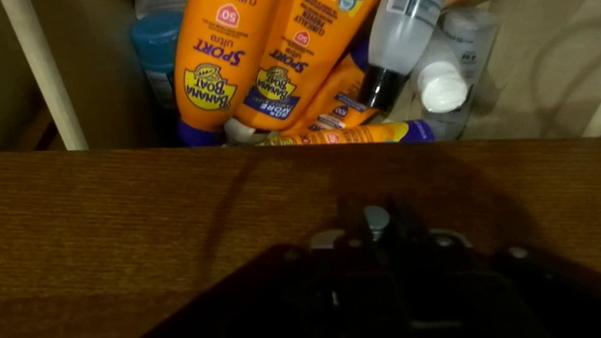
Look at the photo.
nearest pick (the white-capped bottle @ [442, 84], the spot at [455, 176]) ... the spot at [455, 176]
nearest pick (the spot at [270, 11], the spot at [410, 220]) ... the spot at [410, 220]
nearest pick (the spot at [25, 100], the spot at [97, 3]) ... the spot at [97, 3]
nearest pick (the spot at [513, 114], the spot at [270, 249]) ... the spot at [270, 249]
